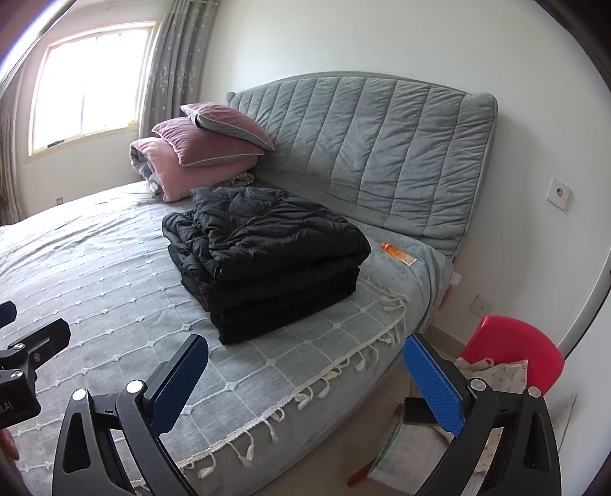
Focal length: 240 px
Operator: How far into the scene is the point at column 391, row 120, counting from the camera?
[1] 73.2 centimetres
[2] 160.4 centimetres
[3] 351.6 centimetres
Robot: 1
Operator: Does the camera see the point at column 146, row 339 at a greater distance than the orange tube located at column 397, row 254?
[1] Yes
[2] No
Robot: 2
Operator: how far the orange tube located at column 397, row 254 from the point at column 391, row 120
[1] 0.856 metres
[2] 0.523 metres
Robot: 2
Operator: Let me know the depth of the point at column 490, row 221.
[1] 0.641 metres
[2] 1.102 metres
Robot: 1
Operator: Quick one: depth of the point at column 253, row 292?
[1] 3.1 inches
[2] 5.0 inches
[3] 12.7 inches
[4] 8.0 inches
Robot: 3
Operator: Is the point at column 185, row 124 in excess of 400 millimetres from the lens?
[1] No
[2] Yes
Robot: 2
